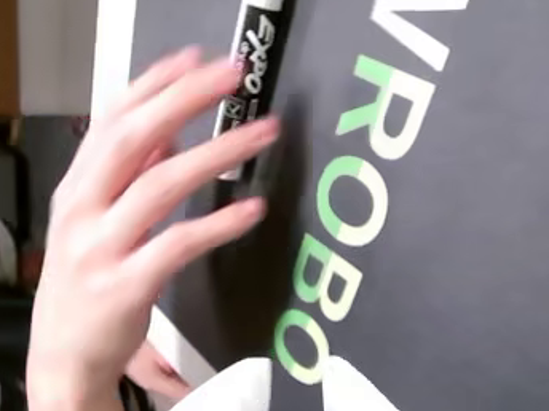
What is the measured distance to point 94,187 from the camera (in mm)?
191

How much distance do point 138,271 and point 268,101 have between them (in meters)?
0.12

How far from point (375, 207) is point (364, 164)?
2.2cm

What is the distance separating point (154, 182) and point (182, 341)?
20.0cm

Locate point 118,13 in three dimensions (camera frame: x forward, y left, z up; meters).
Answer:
(0.350, 0.126, 0.152)

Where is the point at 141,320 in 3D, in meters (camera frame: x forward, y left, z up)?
(0.193, 0.068, -0.059)

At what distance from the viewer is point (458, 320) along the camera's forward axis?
0.556 feet

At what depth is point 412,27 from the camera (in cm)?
17.8

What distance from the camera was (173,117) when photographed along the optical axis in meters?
0.20

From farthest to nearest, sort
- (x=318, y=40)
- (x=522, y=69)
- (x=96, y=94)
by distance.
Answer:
(x=96, y=94) > (x=318, y=40) > (x=522, y=69)

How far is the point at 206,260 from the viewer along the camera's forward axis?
0.29 metres

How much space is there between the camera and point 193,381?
328 mm

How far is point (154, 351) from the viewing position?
35.8 centimetres

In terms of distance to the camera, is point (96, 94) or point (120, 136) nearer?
point (120, 136)

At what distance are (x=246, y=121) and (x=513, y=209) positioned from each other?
14.3 cm

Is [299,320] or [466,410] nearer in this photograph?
[466,410]

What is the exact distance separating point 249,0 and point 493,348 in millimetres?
201

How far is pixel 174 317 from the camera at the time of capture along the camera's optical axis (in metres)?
0.34

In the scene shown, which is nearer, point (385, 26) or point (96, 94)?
point (385, 26)

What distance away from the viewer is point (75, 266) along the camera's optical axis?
0.19 metres

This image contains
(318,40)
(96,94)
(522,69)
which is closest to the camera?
(522,69)

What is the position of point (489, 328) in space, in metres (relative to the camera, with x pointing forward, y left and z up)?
(0.161, -0.092, -0.053)

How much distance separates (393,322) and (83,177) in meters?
0.17
